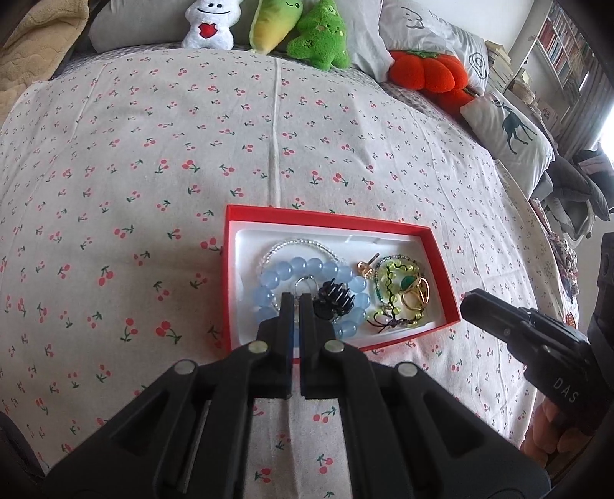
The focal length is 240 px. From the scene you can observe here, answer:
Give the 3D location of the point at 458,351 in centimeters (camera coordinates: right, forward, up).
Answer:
(17.6, 19.2, -11.8)

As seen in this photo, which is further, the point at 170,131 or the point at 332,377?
the point at 170,131

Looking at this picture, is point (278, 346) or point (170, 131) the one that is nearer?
point (278, 346)

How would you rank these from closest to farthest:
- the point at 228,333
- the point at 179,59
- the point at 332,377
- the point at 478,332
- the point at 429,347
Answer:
1. the point at 332,377
2. the point at 228,333
3. the point at 429,347
4. the point at 478,332
5. the point at 179,59

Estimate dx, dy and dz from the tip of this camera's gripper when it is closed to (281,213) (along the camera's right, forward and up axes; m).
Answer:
(-0.010, 0.020, 0.053)

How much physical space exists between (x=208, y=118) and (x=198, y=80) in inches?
3.14

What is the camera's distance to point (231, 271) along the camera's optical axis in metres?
0.130

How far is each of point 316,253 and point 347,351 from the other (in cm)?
9.3

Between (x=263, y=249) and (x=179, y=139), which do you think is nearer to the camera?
(x=263, y=249)

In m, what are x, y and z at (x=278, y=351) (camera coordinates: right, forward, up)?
(-0.006, 0.076, -0.038)

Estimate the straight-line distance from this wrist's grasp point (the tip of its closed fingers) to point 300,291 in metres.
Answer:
0.017

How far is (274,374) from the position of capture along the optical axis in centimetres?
6.7

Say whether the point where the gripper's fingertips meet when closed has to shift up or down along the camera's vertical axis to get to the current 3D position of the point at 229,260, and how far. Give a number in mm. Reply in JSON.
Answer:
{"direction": "up", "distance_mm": 24}

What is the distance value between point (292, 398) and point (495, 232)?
1.534ft

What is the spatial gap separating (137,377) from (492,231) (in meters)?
0.547

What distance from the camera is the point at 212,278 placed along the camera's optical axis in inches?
6.47

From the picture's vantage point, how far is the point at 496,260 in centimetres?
30.5

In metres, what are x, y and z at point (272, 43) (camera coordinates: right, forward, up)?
(-0.053, 0.379, 0.433)

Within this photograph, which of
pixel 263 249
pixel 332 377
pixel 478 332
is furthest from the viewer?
pixel 478 332

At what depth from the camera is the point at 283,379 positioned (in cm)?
6.6

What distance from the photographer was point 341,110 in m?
0.312

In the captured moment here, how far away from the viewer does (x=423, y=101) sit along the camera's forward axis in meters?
0.583

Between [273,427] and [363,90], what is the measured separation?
48.6cm

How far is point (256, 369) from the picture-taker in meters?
0.069

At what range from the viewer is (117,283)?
13.4 cm

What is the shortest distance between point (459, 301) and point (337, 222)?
0.201m

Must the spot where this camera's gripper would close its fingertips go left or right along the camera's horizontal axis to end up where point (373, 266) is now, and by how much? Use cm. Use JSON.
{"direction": "right", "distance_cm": 6.0}
